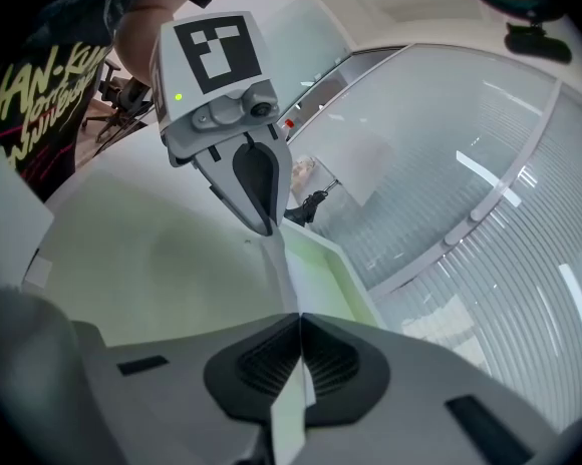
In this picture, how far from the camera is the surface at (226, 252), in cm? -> approx. 21.3 cm
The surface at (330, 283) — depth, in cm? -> approx. 31.6 cm
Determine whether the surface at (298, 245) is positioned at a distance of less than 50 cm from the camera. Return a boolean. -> true
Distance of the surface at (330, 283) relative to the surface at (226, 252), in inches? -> approx. 8.8 in
